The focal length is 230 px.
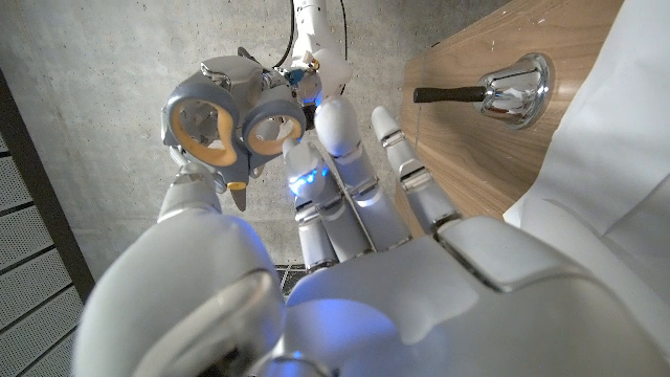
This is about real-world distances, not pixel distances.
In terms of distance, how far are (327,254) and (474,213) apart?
1.141 ft

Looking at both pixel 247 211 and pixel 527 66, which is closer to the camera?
pixel 527 66

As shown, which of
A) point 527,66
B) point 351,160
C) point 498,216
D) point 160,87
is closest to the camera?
point 351,160

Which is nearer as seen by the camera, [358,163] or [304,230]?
[358,163]

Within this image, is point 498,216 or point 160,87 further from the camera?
point 160,87

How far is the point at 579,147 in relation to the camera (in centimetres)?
19.0

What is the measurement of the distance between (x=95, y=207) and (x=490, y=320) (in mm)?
1519

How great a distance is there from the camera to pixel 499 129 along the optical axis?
31.2 centimetres

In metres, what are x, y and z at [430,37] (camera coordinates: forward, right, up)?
(0.790, 0.342, 0.490)

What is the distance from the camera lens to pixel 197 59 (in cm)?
84.7

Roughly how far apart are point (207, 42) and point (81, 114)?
62.0 cm

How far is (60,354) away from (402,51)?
6.292ft

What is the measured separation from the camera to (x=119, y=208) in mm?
1072

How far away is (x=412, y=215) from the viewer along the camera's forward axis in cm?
70.8

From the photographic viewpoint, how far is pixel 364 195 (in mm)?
112

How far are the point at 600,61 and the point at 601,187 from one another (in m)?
0.086

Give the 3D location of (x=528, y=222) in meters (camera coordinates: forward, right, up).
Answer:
(0.232, 0.197, -0.026)

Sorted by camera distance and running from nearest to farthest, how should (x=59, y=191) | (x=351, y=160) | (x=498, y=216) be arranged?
(x=351, y=160) < (x=498, y=216) < (x=59, y=191)

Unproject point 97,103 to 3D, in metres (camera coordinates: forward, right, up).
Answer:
(0.926, -0.922, 0.333)

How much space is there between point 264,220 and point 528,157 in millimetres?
941

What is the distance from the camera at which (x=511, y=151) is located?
29.0cm

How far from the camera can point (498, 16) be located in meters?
0.313

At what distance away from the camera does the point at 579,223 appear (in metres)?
0.196
